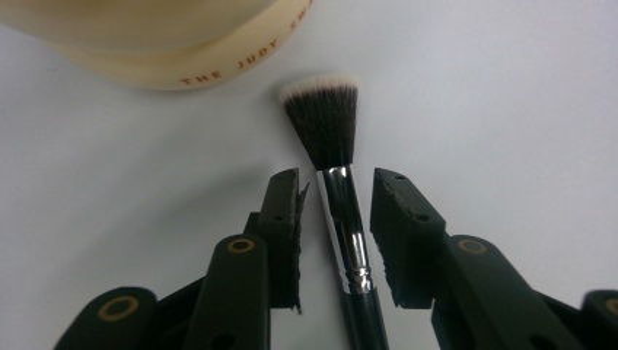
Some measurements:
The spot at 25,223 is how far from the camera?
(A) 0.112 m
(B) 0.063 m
(A)
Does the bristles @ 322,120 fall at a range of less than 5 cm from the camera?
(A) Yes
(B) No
(B)
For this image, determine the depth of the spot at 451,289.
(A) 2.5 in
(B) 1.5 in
(A)
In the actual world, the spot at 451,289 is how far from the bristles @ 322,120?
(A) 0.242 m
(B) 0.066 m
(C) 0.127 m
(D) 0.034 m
(B)
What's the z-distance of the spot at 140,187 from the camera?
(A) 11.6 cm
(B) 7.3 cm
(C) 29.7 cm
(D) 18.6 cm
(A)
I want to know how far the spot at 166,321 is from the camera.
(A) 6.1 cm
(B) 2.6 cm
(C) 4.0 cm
(A)
